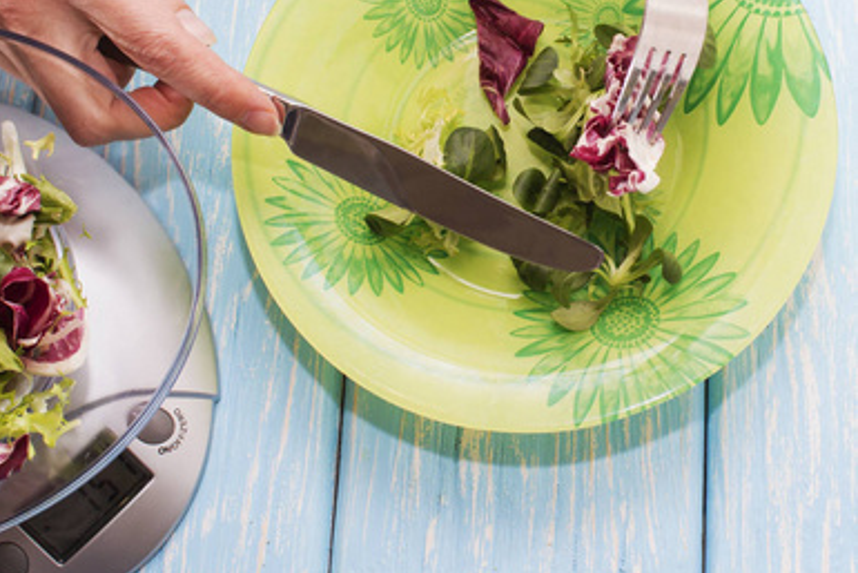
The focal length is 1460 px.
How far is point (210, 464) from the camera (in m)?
0.57
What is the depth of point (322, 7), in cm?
56.1
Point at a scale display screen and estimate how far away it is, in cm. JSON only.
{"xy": [88, 509], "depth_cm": 55.3}
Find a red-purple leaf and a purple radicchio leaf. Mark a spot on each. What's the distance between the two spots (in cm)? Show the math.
Red-purple leaf: pixel (502, 47), depth ≈ 57.6 cm
Purple radicchio leaf: pixel (618, 137), depth ≈ 53.6 cm
Offset across the image ≈ 5.5 cm
Depth offset = 57.6 − 53.6 = 4.0 cm
Distance = √(offset across the image² + depth offset²) = √(5.5² + 4.0²) = 6.8 cm
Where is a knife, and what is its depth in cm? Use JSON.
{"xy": [420, 186], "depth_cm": 53.1}
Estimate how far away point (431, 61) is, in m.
0.59
